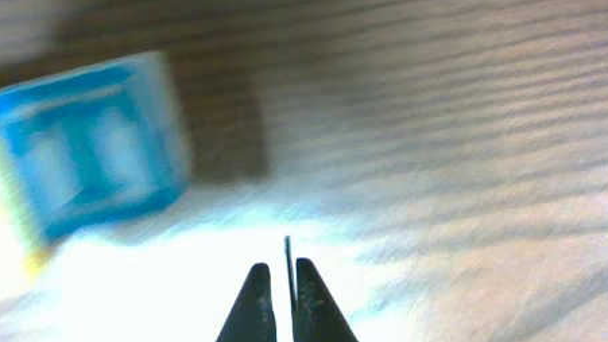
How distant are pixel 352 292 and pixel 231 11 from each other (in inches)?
3.52

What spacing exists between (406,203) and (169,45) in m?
0.080

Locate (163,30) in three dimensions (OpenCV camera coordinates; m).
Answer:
(-0.034, -0.035, 0.103)

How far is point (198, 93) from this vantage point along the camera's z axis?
110mm

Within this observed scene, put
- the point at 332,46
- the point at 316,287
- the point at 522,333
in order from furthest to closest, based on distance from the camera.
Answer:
1. the point at 522,333
2. the point at 332,46
3. the point at 316,287

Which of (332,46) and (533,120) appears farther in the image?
(533,120)

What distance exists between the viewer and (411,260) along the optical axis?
0.456 feet

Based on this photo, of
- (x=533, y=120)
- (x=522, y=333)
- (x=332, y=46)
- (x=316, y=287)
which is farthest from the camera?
(x=522, y=333)

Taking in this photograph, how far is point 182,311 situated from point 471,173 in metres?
0.094

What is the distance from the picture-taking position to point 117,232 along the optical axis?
116 mm

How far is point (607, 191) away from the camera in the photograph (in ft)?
0.485

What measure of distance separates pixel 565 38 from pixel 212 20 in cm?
10.0

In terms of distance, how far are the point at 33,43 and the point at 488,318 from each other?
15.8cm

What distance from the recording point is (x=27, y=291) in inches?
4.52

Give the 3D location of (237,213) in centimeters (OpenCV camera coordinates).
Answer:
(-1.9, 1.2, 12.2)

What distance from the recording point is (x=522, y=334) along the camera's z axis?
0.158 metres

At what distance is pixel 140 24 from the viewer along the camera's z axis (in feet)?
0.333

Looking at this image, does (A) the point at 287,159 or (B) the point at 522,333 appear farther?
(B) the point at 522,333

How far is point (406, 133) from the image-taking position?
0.126m

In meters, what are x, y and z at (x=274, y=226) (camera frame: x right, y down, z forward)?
(-0.009, 0.016, 0.125)

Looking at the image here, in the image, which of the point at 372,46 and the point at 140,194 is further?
the point at 372,46

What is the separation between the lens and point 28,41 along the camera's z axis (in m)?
0.097

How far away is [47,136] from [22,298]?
0.208 feet
